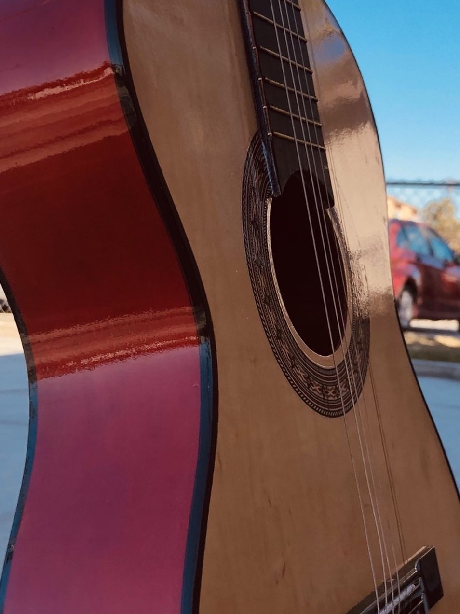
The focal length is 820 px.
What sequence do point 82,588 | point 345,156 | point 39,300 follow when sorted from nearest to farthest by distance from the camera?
1. point 82,588
2. point 39,300
3. point 345,156

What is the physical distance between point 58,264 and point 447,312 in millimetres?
7802

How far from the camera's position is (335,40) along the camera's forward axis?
110 centimetres

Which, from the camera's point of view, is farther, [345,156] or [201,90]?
[345,156]

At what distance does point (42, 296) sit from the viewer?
73 cm

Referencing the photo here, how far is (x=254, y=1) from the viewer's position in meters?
0.85

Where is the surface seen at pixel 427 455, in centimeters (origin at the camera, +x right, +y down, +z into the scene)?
(25, 19, 102)

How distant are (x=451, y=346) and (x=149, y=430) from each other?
7007 mm

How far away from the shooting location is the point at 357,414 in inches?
35.1

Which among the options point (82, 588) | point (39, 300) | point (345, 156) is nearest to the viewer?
point (82, 588)

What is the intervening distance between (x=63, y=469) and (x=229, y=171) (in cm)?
30

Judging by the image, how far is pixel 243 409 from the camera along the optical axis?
0.68 m

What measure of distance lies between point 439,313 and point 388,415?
736cm

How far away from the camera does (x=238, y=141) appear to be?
2.58ft

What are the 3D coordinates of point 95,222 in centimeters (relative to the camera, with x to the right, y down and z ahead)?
(-11, -7, 69)

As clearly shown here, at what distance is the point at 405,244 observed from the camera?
7565mm

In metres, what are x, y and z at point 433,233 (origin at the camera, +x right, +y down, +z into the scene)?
(1.93, -0.69, 7.81)

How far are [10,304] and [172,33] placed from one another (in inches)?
10.8

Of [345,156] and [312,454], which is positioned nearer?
[312,454]

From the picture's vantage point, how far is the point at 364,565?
2.59 ft

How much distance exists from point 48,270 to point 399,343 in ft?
1.73

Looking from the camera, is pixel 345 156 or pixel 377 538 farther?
pixel 345 156

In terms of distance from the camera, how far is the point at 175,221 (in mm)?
666
